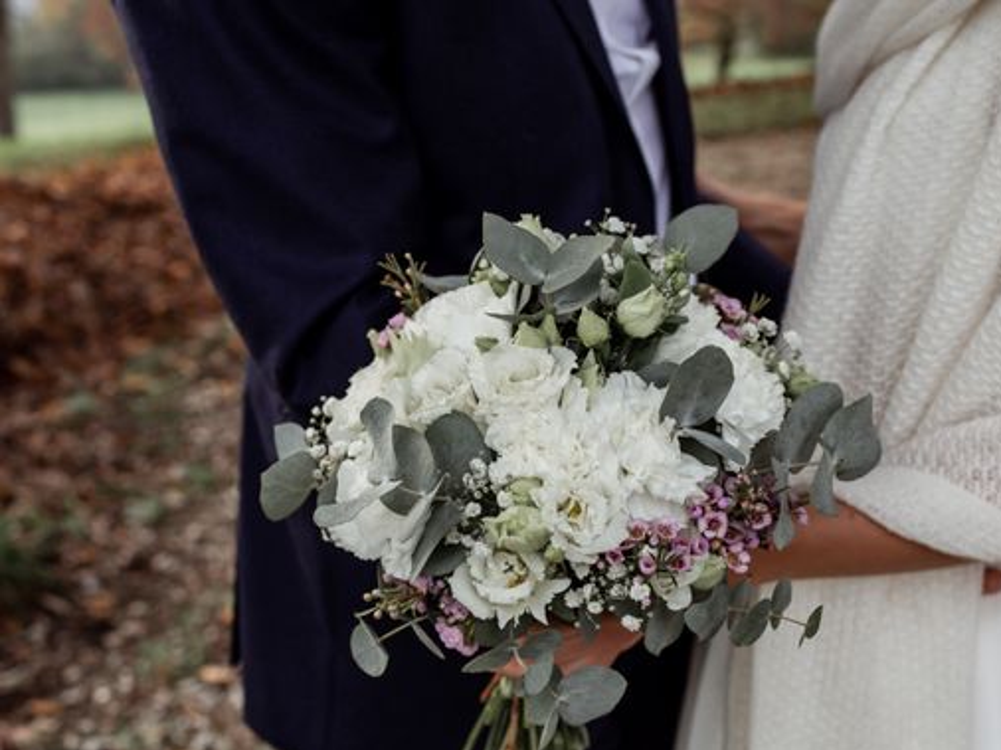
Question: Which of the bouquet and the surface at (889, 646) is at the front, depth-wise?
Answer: bouquet

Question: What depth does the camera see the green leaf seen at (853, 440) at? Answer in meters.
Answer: 1.039

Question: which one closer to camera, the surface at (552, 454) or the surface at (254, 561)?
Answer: surface at (552, 454)

